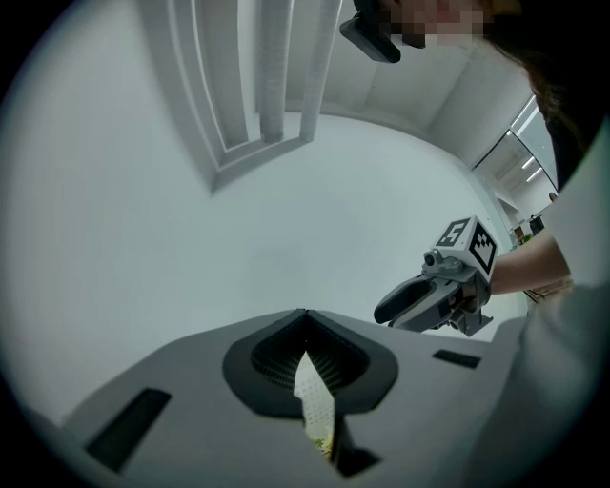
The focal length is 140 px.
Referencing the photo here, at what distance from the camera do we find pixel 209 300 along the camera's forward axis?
1.350 feet

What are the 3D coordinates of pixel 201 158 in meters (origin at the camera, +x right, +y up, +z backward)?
(-0.429, 0.343, -0.465)

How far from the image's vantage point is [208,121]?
1.516 ft

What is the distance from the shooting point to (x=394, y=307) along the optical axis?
0.595ft

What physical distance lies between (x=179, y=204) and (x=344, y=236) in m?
0.597

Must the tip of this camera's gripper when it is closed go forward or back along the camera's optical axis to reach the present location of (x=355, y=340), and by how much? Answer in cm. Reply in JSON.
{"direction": "back", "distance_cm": 4.7}

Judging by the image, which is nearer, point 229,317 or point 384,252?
point 229,317

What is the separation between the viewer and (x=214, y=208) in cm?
55.0

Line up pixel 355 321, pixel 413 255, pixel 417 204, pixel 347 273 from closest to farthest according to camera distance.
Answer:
1. pixel 355 321
2. pixel 347 273
3. pixel 413 255
4. pixel 417 204

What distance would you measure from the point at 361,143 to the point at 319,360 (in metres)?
1.208

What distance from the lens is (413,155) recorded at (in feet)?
3.176

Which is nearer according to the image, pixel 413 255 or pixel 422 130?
pixel 413 255

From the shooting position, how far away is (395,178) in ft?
2.530

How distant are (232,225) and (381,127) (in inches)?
64.10

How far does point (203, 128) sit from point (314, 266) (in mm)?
740

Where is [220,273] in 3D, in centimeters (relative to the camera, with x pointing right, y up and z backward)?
(-29.9, -10.8, -45.4)

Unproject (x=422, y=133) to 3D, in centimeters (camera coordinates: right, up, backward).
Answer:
(208.4, 194.5, -178.5)

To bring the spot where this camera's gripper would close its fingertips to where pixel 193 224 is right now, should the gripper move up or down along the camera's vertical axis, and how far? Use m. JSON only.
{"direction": "up", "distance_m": 0.117}

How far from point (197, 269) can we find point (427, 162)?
70.49 inches

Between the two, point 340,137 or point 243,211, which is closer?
point 243,211

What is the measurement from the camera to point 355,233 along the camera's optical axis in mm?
576

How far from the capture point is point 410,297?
18.3cm

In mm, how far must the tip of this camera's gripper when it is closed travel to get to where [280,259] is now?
402

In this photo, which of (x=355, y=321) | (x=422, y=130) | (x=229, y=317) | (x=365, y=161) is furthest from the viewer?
(x=422, y=130)

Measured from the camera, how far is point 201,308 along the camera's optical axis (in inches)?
15.54

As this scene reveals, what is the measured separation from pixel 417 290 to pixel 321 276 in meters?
0.340

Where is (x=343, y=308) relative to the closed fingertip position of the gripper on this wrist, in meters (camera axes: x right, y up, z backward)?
(0.120, -0.175, -0.352)
